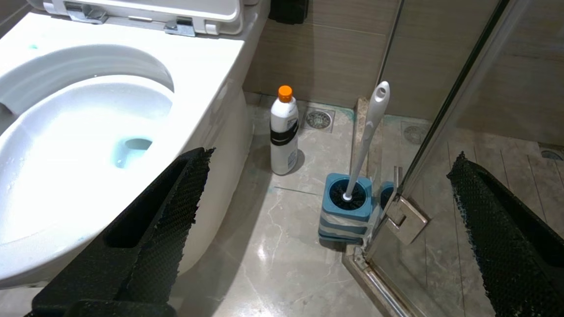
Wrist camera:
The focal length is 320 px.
Can you estimate how wide the cleaner actually is? Give it in meters.
About 0.073 meters
Distance between the cleaner and the metal hinge please
Give it in meters.
About 0.389 meters
